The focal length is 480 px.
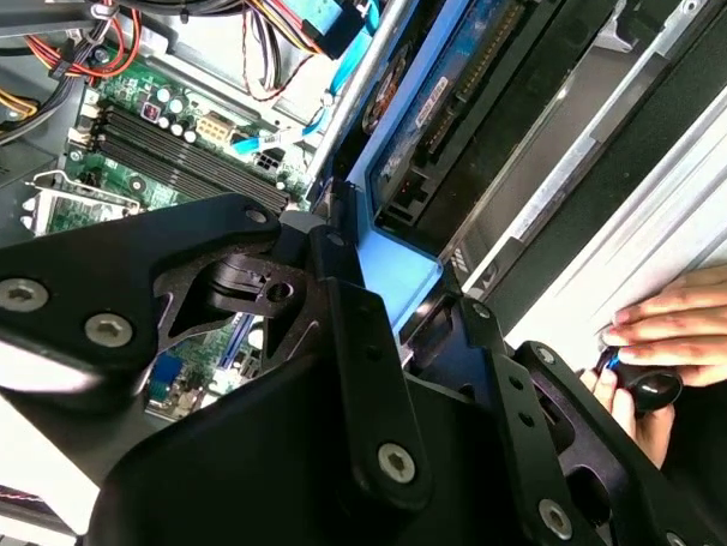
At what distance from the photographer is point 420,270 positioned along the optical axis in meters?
0.133

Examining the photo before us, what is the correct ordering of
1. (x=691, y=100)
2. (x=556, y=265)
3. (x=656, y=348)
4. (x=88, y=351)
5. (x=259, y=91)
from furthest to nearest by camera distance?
(x=656, y=348), (x=259, y=91), (x=556, y=265), (x=691, y=100), (x=88, y=351)

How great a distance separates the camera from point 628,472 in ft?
0.307

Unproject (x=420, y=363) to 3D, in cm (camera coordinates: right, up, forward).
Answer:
(1.5, -2.4, 12.8)

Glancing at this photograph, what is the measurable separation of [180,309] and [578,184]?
13.8cm

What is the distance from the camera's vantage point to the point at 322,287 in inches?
3.80

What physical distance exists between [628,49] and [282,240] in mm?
139

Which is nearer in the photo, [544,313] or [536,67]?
[536,67]

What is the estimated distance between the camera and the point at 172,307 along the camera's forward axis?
9.0cm

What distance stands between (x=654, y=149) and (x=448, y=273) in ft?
0.286

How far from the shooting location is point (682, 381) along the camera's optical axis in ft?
1.240

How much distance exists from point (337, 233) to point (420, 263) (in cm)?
2.7

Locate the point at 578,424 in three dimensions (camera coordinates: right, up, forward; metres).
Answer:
(0.048, -0.034, 0.106)

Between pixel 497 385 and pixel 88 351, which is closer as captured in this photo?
pixel 88 351

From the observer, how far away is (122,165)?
31.8 centimetres

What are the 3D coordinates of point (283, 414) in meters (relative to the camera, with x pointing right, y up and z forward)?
(-0.012, -0.021, 0.072)

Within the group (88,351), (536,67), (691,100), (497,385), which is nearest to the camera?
(88,351)

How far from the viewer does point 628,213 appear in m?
0.358

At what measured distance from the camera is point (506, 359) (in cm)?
10.2

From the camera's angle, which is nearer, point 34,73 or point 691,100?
point 691,100

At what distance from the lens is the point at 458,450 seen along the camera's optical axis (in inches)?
3.14

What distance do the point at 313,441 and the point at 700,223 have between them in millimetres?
397

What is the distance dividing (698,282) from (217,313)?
1.294 feet
